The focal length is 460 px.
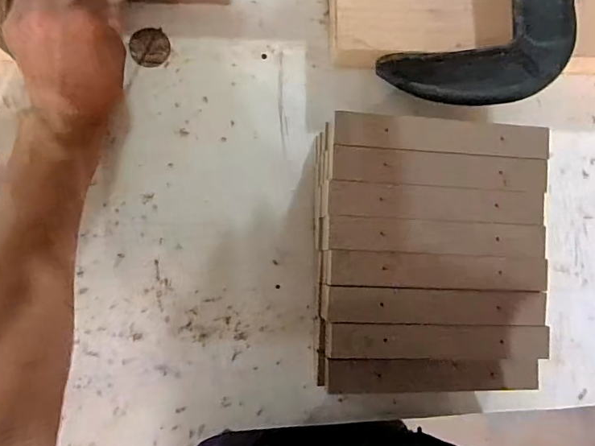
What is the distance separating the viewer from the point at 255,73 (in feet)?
1.386

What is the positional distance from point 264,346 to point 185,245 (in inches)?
4.49

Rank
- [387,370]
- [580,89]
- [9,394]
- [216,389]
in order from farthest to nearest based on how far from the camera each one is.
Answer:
[580,89]
[216,389]
[387,370]
[9,394]

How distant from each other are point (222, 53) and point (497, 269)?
0.986 ft

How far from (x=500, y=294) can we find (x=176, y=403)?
28.8 centimetres

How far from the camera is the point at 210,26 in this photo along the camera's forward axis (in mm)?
424

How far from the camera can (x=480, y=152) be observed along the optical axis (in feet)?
1.170

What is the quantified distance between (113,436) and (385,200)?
0.304m

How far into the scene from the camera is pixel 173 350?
407mm

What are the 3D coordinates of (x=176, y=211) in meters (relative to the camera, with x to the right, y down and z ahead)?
(-0.106, -0.010, 0.414)

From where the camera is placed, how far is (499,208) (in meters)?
0.354

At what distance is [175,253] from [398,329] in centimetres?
20.2

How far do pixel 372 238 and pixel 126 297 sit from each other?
221mm

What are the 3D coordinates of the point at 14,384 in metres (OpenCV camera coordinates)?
(-0.177, 0.102, 0.296)

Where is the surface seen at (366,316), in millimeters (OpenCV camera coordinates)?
(52, 70, 340)

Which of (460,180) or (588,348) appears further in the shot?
(588,348)

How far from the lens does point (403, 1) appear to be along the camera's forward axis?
1.354 feet

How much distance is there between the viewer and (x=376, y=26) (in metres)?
0.411

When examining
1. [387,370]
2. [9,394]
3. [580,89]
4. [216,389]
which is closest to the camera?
[9,394]

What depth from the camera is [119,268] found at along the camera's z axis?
40.7 centimetres

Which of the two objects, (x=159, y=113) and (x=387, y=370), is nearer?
(x=387, y=370)

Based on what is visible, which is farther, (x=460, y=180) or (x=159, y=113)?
(x=159, y=113)

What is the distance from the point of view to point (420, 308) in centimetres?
34.4
